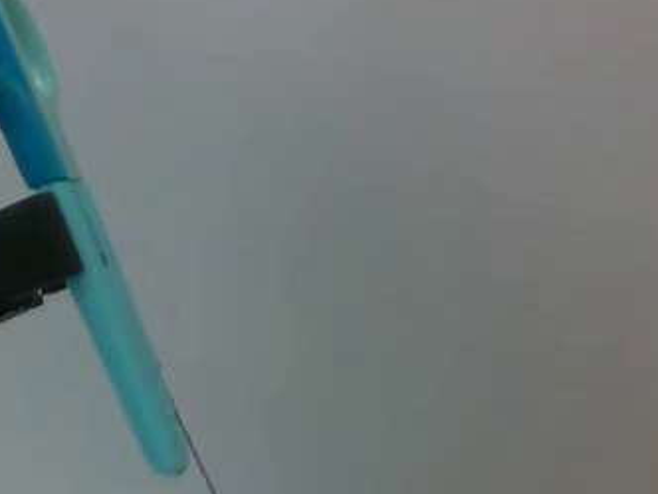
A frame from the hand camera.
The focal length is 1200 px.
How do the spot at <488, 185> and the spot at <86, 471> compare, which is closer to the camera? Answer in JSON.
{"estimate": "spot at <488, 185>"}
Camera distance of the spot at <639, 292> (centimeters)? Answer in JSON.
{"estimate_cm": 45.7}
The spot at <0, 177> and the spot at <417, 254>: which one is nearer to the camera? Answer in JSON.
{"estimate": "spot at <417, 254>"}
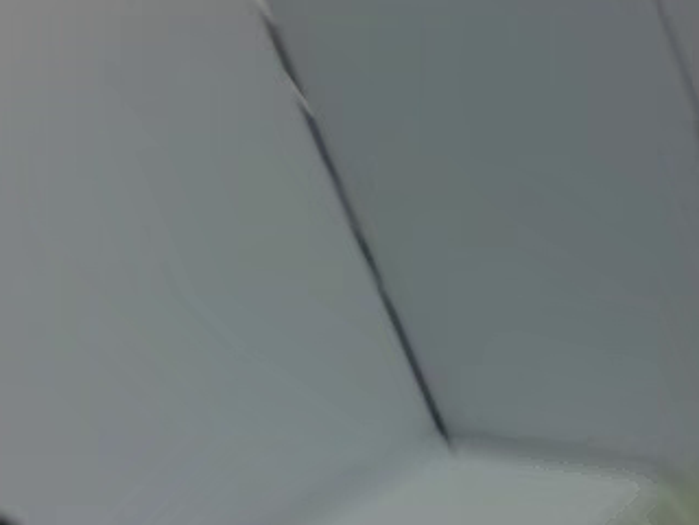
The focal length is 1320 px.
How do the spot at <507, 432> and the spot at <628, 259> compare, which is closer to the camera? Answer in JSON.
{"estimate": "spot at <628, 259>"}
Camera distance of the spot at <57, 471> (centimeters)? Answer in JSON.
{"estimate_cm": 90.9}
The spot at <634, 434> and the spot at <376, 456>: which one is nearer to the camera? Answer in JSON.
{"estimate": "spot at <634, 434>"}
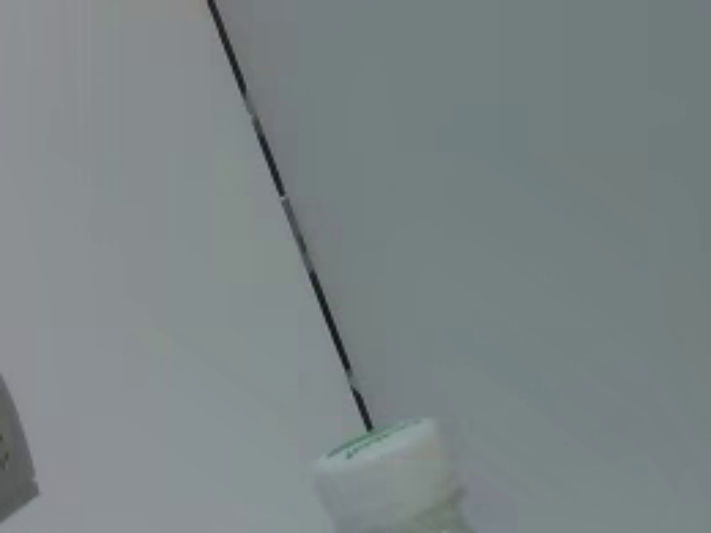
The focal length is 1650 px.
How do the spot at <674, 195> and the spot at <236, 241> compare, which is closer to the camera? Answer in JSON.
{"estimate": "spot at <674, 195>"}
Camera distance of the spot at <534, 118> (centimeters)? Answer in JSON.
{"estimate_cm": 70.4}
